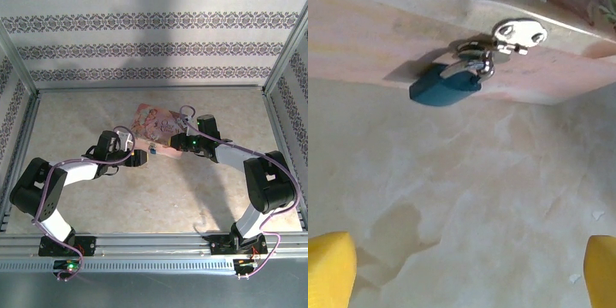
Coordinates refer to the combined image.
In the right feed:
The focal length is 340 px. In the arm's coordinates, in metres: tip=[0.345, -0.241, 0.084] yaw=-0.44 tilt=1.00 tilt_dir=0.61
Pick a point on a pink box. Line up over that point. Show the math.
Pink box: pixel (329, 33)
Going straight down, the gripper lands at: (373, 252)
Gap right in the picture ~ -0.042 m
Gap up in the picture ~ 0.066 m
Picture right, in the arm's axes = (cos(yaw), sin(yaw)) = (cos(-0.44), sin(-0.44)) = (0.905, -0.426)
Picture up, in the arm's axes = (-sin(yaw), cos(yaw)) = (0.426, 0.905)
Move = gap right * picture right + gap up * picture up = -0.042 * (0.905, -0.426) + 0.066 * (0.426, 0.905) = (-0.010, 0.078) m
New position = tip + move = (0.345, -0.241) + (-0.010, 0.078) = (0.335, -0.163) m
Distance to move = sqrt((-0.010)**2 + 0.078**2) = 0.079 m
Lined up before the move (within 0.02 m)? 0.079 >= 0.02, so no
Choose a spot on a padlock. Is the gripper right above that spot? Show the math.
Padlock: pixel (446, 87)
Going straight down, the gripper lands at: (373, 252)
Gap right in the picture ~ 0.010 m
Gap up in the picture ~ 0.066 m
Picture right, in the arm's axes = (cos(yaw), sin(yaw)) = (cos(-0.44), sin(-0.44)) = (0.905, -0.426)
Picture up, in the arm's axes = (-sin(yaw), cos(yaw)) = (0.426, 0.905)
Move = gap right * picture right + gap up * picture up = 0.010 * (0.905, -0.426) + 0.066 * (0.426, 0.905) = (0.037, 0.055) m
New position = tip + move = (0.345, -0.241) + (0.037, 0.055) = (0.382, -0.186) m
Distance to move = sqrt(0.037**2 + 0.055**2) = 0.066 m
Lined up (within 0.02 m)? 0.066 >= 0.02, so no
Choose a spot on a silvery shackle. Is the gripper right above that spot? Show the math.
Silvery shackle: pixel (475, 62)
Going straight down, the gripper lands at: (373, 252)
Gap right in the picture ~ 0.010 m
Gap up in the picture ~ 0.070 m
Picture right, in the arm's axes = (cos(yaw), sin(yaw)) = (cos(-0.44), sin(-0.44)) = (0.905, -0.426)
Picture up, in the arm's axes = (-sin(yaw), cos(yaw)) = (0.426, 0.905)
Move = gap right * picture right + gap up * picture up = 0.010 * (0.905, -0.426) + 0.070 * (0.426, 0.905) = (0.039, 0.059) m
New position = tip + move = (0.345, -0.241) + (0.039, 0.059) = (0.384, -0.182) m
Distance to move = sqrt(0.039**2 + 0.059**2) = 0.071 m
Lined up (within 0.02 m)? 0.071 >= 0.02, so no
